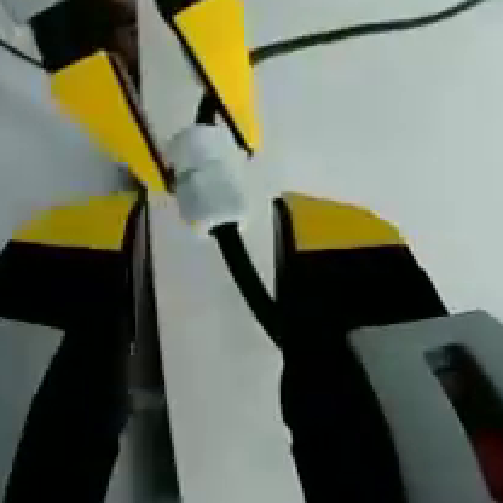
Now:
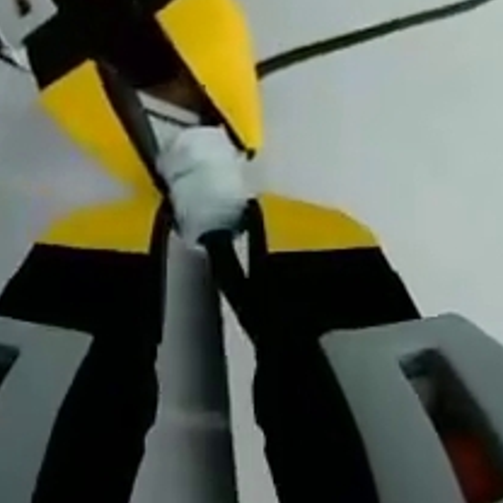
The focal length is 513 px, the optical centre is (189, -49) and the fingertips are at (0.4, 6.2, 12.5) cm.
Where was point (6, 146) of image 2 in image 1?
out of view
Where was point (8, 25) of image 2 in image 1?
[11, 0]
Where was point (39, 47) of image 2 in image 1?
[47, 28]
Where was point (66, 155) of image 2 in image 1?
[5, 121]
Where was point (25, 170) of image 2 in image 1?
out of view
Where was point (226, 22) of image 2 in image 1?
[237, 32]
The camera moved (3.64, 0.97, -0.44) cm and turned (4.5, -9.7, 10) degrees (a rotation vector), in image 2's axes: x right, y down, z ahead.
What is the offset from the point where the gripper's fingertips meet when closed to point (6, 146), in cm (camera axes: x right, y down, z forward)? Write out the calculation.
Same point in image 1: out of view, so can't triangulate
Estimated depth ≈ 32.5 cm
Right of the camera ≈ -12.9 cm
Down from the camera ≈ 13.7 cm
Offset = (right, down, depth) - fingertips = (-12.9, 13.7, 32.5) - (0.4, 6.2, 12.5) = (-13.3, 7.5, 20.0) cm
Between the fingers? no
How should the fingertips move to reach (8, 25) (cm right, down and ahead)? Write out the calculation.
Same point in image 1: (11, 0)
Lens distortion: small
With the camera's turn undone = (11, 0) rotated by (-4.5, 9.7, -10) degrees = (116, 60)
Shift in x = 116 - 8 = 108 px
Pixels from centre = 116 - 189 = -73 px
Depth = (focal length × move right - pixels from centre × move ahead) / shift = (513 × 3.64 - (-73) × (-0.44)) / 108 = (1867.32 - 32.12) / 108 = 1835.2 / 108 = 17.0 cm
Right of the camera ≈ -6.3 cm
Down from the camera ≈ 2.6 cm
Offset = (right, down, depth) - fingertips = (-6.3, 2.6, 17.0) - (0.4, 6.2, 12.5) = (-6.7, -3.6, 4.5) cm
Between the fingers? no
